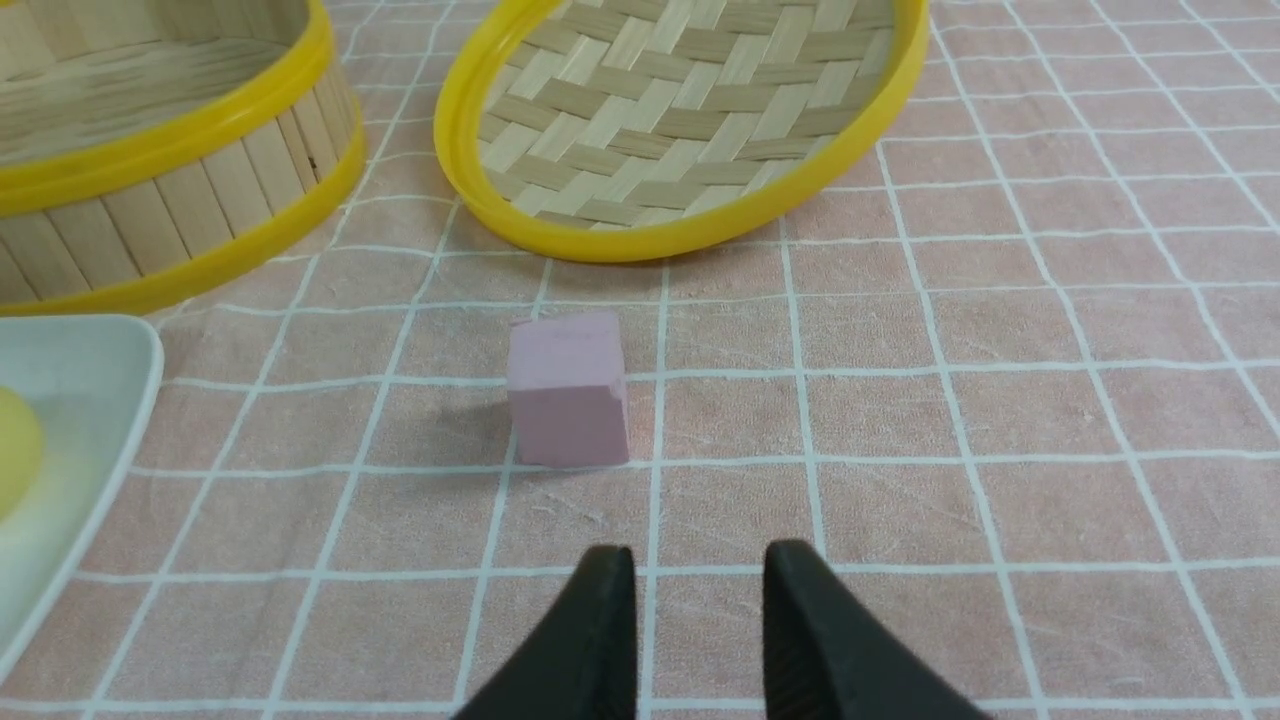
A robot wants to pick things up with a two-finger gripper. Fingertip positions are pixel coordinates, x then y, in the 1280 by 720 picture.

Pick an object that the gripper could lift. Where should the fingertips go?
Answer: [[490, 418], [661, 405]]

